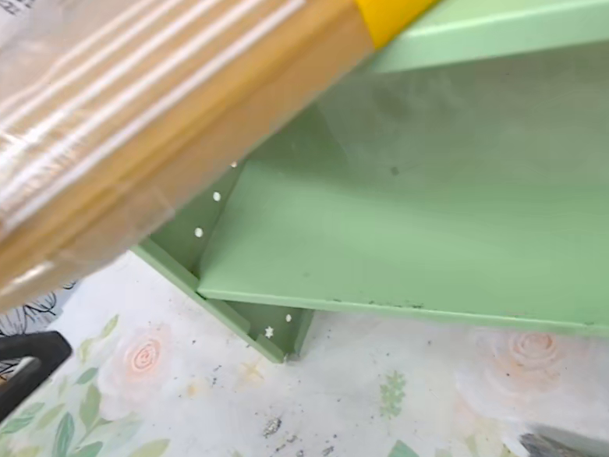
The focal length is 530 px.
The depth of point (x=152, y=350) is 554 mm.
Of point (x=197, y=40) and point (x=320, y=184), the more remote from the camera is point (x=320, y=184).
The distance from the camera to point (x=272, y=396) comes out to 445 mm.
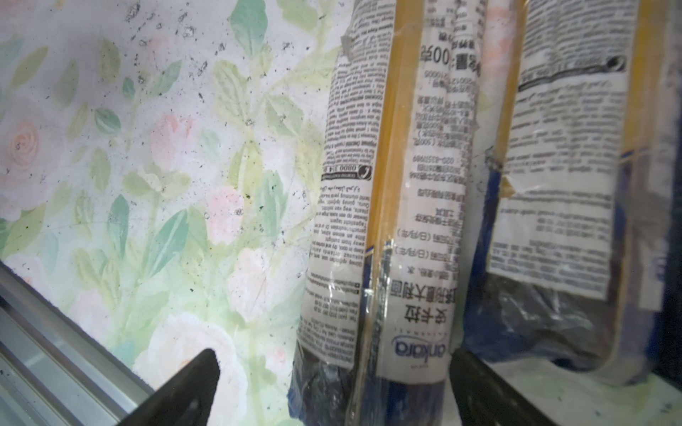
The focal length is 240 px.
The depth of point (x=613, y=55) is 95 mm.
Of point (x=384, y=192) and point (x=264, y=219), the more remote from the camera is point (x=264, y=219).
The distance from the camera to point (x=232, y=271) comes out to 165 mm.
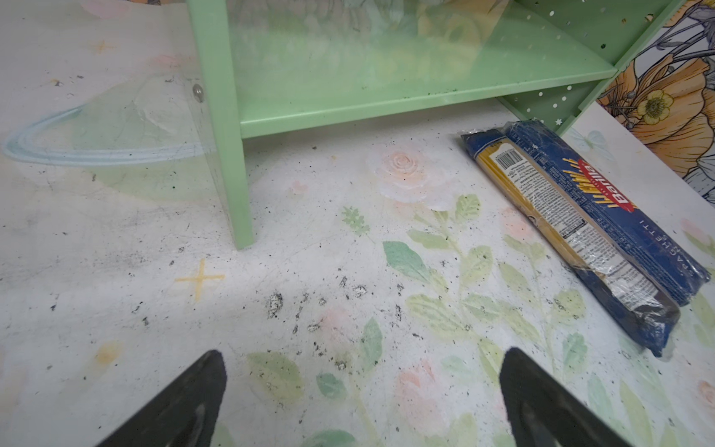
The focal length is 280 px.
The depth of point (x=569, y=384) is 245 mm.
Of point (x=44, y=386) and point (x=492, y=142), the more remote from the camera is point (x=492, y=142).
The distance from the camera to point (x=249, y=349) comes out to 207 mm.
